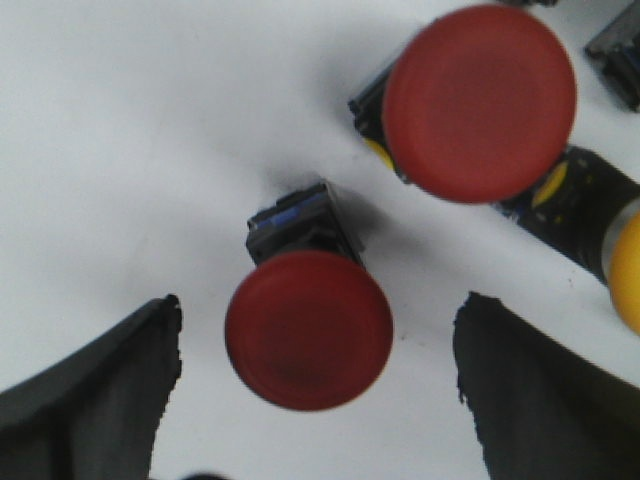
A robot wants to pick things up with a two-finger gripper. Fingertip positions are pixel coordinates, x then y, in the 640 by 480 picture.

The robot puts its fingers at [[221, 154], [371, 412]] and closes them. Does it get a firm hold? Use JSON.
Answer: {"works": true}

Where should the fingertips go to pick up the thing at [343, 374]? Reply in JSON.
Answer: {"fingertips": [[200, 286], [414, 290]]}

